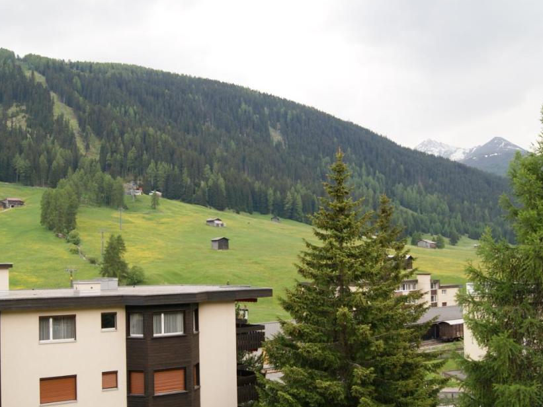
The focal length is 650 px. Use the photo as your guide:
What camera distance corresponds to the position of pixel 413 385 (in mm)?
27450

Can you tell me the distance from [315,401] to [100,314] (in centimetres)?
974

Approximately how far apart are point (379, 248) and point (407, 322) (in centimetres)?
366

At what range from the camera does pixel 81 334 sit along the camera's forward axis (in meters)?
26.5

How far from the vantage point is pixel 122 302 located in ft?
88.7

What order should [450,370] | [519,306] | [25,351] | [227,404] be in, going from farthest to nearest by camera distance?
1. [450,370]
2. [227,404]
3. [25,351]
4. [519,306]

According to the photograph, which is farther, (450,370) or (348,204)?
(450,370)

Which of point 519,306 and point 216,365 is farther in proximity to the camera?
point 216,365

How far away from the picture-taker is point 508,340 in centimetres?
1955

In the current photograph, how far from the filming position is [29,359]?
25384 mm

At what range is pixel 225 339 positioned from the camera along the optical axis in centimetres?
3018

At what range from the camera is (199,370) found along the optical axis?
28976 millimetres

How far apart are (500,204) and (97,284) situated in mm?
23239

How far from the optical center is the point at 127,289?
3306cm

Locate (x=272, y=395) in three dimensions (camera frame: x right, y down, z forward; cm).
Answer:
(6, 836, 2796)

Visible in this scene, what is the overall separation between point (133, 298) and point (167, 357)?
2991 mm

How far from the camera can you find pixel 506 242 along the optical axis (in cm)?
2105

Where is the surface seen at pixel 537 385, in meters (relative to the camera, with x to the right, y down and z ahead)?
(7.78, 5.35, 19.12)

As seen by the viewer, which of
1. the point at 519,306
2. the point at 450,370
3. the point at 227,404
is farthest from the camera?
the point at 450,370

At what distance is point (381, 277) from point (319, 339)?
8061 millimetres

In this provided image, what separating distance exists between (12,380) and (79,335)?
3.10 metres

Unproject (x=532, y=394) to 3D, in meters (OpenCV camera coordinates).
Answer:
(7.50, 5.49, 18.73)

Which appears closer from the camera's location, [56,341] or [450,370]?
[56,341]
